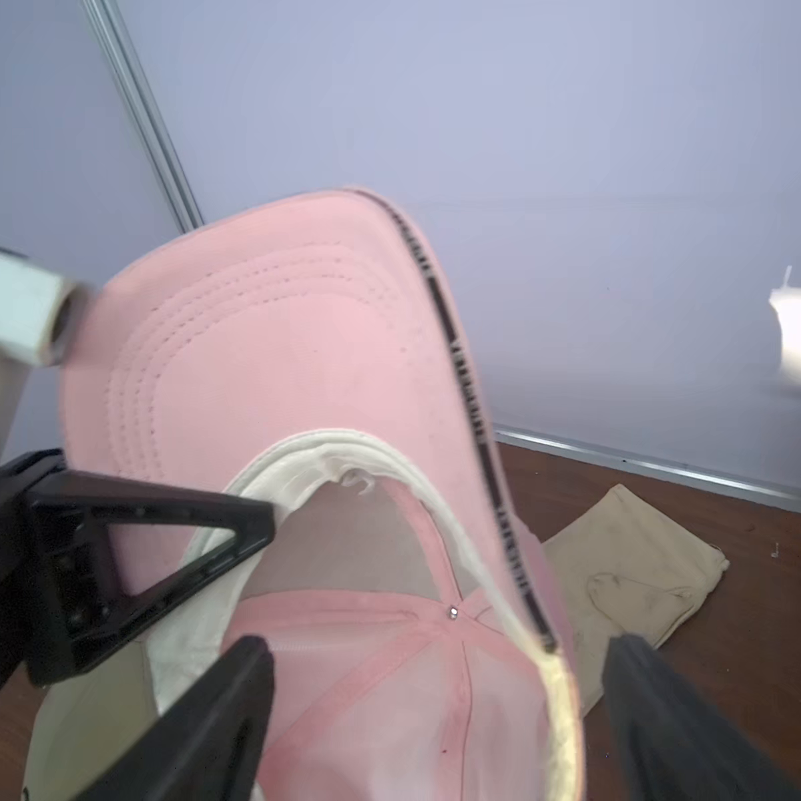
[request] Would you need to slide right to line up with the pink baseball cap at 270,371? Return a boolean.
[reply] false
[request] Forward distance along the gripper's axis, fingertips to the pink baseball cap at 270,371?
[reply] 9 centimeters
